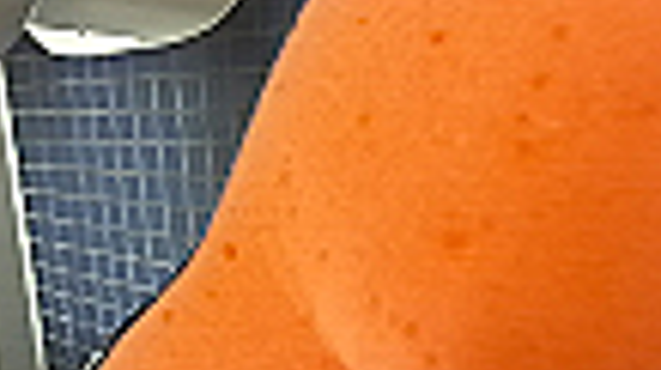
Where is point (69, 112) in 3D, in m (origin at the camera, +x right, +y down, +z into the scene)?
(-0.481, -0.135, 0.980)

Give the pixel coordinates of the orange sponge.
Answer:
(554,166)

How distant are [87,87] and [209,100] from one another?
11.40 inches

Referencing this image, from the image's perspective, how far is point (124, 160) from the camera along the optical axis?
36.53 inches

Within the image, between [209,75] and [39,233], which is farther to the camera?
[39,233]

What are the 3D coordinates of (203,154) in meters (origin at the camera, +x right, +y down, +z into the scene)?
(-0.198, -0.048, 0.826)

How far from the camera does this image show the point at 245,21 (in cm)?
73.3

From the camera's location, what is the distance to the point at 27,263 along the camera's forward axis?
1147mm

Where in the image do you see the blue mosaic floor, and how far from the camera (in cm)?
(130, 185), 93.3 cm

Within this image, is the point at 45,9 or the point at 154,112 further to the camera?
the point at 154,112

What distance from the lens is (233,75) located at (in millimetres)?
764

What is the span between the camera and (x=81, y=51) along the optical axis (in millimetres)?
884

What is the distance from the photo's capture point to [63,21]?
0.63 meters

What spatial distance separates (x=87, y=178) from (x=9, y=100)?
269 mm

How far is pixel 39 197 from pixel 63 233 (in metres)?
0.10

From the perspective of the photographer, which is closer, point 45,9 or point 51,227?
point 45,9

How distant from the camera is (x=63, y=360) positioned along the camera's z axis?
117.1 cm

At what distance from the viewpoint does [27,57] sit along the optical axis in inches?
39.92

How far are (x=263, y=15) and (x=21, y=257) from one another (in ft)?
2.63
